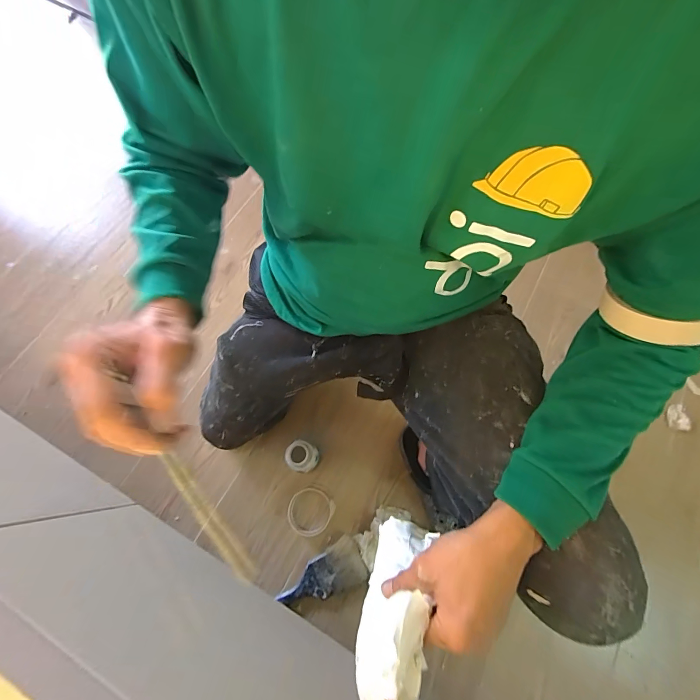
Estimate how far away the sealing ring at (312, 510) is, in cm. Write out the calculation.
Endpoints: (311, 486), (311, 538)
Physical span ~ 10.7 cm
Span in the image = 538 - 486 = 52 px
Focal length ~ 350 px
Distance from the camera = focal length * physical span / span in the image = 350 * 10.7 / 52 = 72.0 cm
